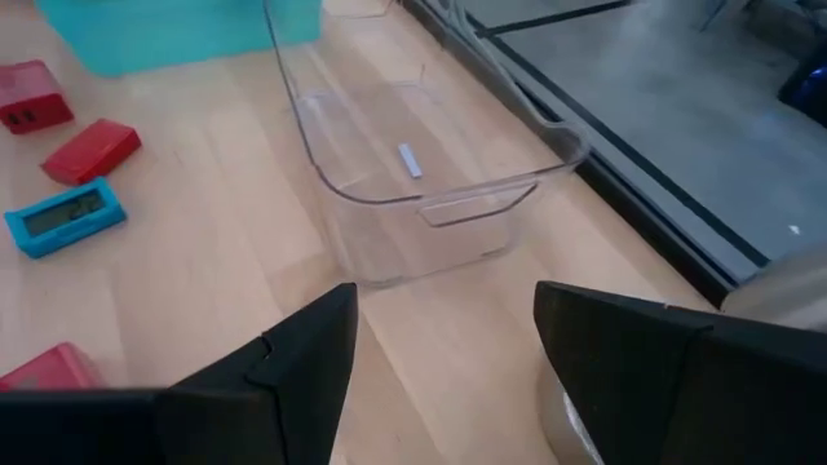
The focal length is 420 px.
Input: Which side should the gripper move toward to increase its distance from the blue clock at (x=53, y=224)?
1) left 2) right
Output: 2
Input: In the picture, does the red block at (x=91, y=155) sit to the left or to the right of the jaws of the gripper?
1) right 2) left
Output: 2
